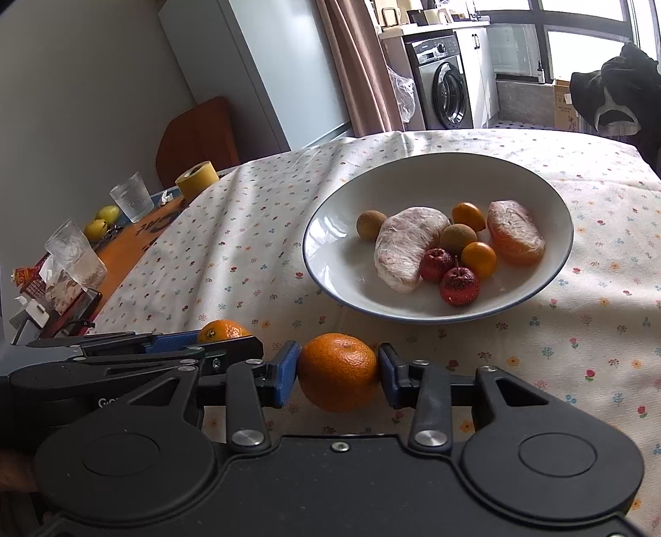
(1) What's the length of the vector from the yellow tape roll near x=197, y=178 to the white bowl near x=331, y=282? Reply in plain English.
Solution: The white bowl near x=331, y=282 lies at a distance from the yellow tape roll near x=197, y=178 of about 446 mm.
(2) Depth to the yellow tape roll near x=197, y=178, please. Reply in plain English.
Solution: The camera is separated from the yellow tape roll near x=197, y=178 by 531 mm.
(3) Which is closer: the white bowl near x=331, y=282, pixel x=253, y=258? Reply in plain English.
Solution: Of the white bowl near x=331, y=282 and pixel x=253, y=258, nearest the camera position is the white bowl near x=331, y=282.
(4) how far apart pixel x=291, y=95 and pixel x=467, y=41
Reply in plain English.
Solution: Straight-line distance, pixel x=291, y=95 to pixel x=467, y=41: 1582 mm.
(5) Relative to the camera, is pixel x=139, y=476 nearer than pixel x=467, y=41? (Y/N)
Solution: Y.
